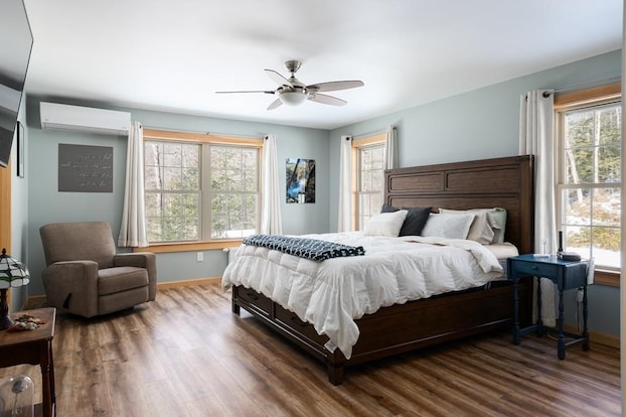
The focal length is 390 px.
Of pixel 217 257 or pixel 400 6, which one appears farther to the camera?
pixel 217 257

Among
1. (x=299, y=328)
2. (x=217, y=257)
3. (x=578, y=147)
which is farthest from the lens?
(x=217, y=257)

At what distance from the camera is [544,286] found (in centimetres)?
357

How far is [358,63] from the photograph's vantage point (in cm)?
355

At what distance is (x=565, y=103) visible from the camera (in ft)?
11.6

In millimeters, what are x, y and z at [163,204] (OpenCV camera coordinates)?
(-2092, -49, 5527)

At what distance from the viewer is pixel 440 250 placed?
10.5 ft

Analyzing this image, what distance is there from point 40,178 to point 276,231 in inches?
122

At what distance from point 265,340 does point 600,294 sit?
288 cm

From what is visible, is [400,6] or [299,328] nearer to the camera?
[400,6]

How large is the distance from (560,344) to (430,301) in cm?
103

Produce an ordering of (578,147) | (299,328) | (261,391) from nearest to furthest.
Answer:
(261,391) < (299,328) < (578,147)

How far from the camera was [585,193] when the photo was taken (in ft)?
11.6

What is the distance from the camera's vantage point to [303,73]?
3.81 meters

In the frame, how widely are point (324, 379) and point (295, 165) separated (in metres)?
4.27

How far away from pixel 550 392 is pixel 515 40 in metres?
2.52

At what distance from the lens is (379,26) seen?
2.80 meters

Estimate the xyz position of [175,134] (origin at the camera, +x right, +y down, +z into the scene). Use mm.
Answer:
(-1906, -1026, 5481)

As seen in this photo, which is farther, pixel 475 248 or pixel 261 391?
pixel 475 248

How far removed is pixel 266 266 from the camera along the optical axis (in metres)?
3.50

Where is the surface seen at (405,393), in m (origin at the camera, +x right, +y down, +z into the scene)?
(0.58, 1.16, 2.47)

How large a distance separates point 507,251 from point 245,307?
2558 mm

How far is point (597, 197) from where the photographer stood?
344 cm
